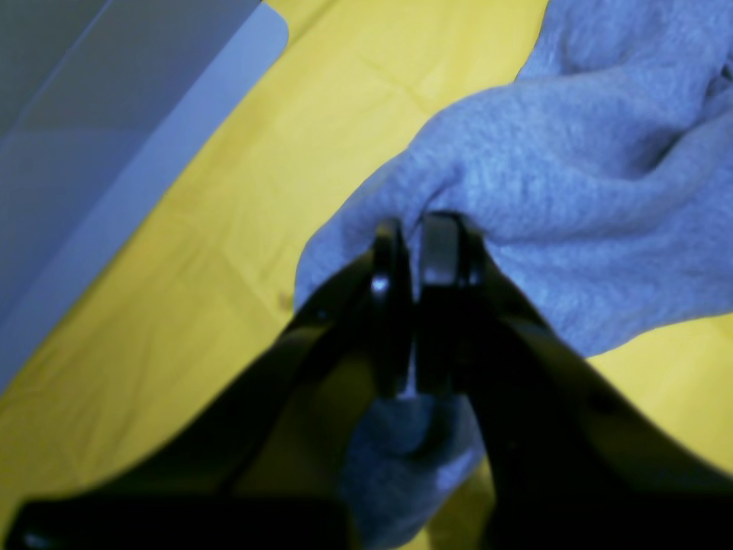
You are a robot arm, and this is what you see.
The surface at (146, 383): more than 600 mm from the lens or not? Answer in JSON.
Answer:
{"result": false}
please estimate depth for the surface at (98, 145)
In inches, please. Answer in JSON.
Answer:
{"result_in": 17}
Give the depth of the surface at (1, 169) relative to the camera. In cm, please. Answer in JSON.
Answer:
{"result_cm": 40}
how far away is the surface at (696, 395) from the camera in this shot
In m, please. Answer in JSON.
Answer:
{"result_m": 0.25}
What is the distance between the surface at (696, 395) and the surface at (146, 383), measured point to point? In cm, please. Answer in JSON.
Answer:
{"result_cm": 47}
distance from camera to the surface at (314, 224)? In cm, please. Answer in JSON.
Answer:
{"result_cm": 39}
